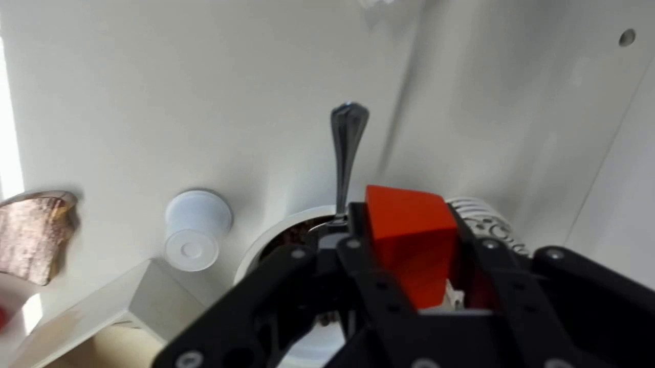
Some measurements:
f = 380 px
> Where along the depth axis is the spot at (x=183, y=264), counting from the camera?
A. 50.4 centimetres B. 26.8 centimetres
B. 26.8 centimetres
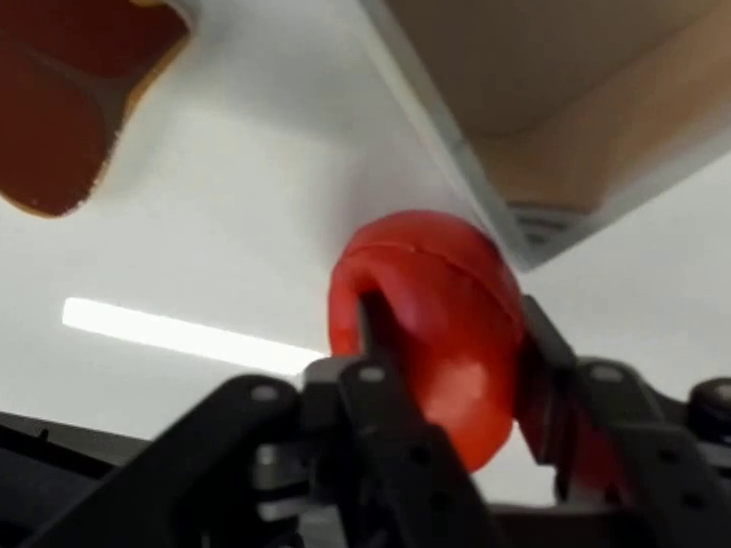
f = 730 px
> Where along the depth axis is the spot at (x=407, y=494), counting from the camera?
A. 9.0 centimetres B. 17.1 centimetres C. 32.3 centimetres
A. 9.0 centimetres
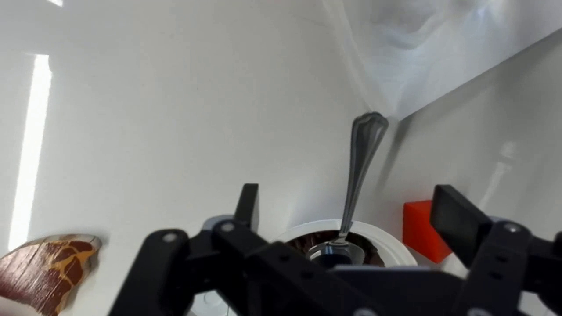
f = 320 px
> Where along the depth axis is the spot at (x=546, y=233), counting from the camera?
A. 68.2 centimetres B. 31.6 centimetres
B. 31.6 centimetres
